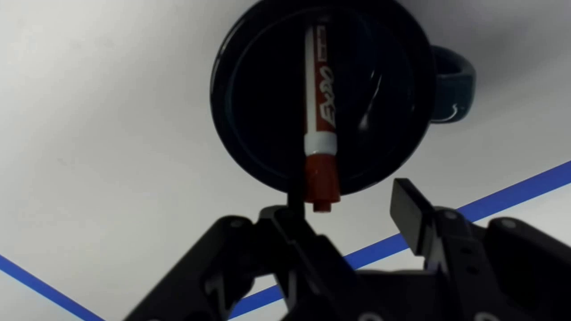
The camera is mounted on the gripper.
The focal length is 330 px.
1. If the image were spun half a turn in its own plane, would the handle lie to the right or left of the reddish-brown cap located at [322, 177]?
left
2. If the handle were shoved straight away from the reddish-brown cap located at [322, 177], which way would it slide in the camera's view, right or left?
right
